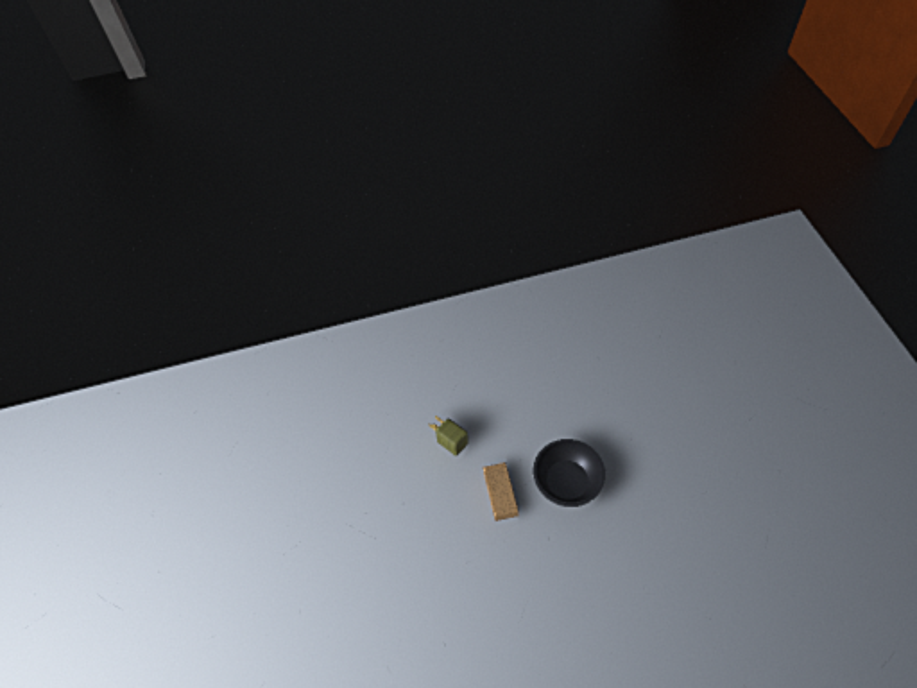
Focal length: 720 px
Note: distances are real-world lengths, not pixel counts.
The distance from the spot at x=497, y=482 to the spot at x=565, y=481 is 8.1 centimeters.
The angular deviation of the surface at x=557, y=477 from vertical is 89°.
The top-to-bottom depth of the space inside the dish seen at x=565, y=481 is 2.3 centimeters.
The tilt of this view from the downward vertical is 34°.
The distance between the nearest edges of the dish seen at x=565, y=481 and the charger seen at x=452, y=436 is 8.4 centimeters.
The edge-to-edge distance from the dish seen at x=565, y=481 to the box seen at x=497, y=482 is 2.7 centimeters.
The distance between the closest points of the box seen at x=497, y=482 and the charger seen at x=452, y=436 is 3.7 centimeters.
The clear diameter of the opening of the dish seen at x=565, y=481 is 7.4 centimeters.
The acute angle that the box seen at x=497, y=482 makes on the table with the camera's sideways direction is 78°.
